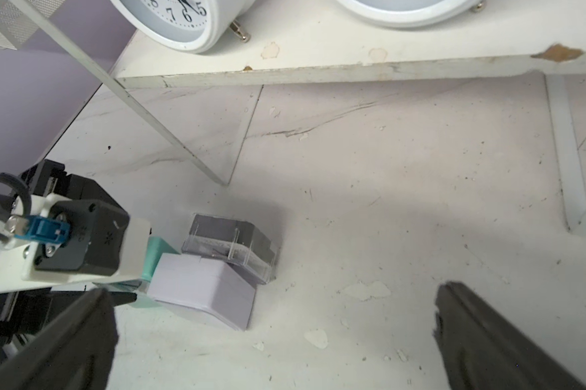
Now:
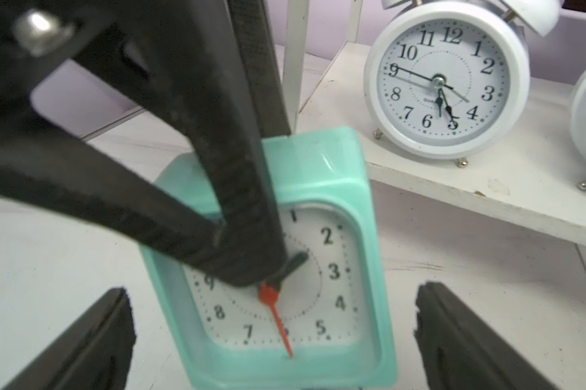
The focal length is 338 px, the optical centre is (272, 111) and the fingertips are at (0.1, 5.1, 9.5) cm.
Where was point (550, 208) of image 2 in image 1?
[309, 56]
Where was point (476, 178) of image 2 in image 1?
[254, 50]
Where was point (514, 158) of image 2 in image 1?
[304, 5]
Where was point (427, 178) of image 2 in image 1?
[206, 71]
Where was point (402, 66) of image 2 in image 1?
out of view
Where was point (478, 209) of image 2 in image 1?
[255, 82]
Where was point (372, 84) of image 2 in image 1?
[118, 7]
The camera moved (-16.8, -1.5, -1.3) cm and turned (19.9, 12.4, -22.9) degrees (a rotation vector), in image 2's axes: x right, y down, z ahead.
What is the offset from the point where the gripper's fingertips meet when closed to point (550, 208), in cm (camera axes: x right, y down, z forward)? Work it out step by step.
Match in image 1: (309, 56)
Lens distortion: small
With the camera's turn undone = (309, 56) rotated by (-19.9, -12.4, 22.9) degrees = (232, 176)
Shift in x = 232 - 550 = -318 px
Pixels from centre = 232 - 272 = -40 px
Depth = (focal length * move right - pixels from centre * move ahead) / shift = (338 * (-16.8) - (-40) * (-1.3)) / (-318) = (-5678.4 - 52) / (-318) = -5730.4 / (-318) = 18.0 cm
Right of the camera: about 14.8 cm
Down from the camera: about 4.9 cm
From the fingertips = (right, down, depth) - fingertips = (14.8, 4.9, 18.0) - (0.1, 5.1, 9.5) = (14.7, -0.2, 8.5) cm
Would closing now pinch that exact spot? no
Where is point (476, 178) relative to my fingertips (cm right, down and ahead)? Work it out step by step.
Match in image 1: (254, 50)
Lens distortion: small
With the camera's turn undone = (254, 50) rotated by (-19.9, -12.4, 22.9) degrees = (183, 149)
Shift in x = 183 - 476 = -293 px
Pixels from centre = 183 - 272 = -89 px
Depth = (focal length * move right - pixels from centre * move ahead) / shift = (338 * (-16.8) - (-89) * (-1.3)) / (-293) = (-5678.4 - 115.7) / (-293) = -5794.1 / (-293) = 19.8 cm
Right of the camera: about 12.0 cm
Down from the camera: about 3.7 cm
From the fingertips = (right, down, depth) - fingertips = (12.0, 3.7, 19.8) - (0.1, 5.1, 9.5) = (11.9, -1.4, 10.3) cm
Would closing now pinch that exact spot? no
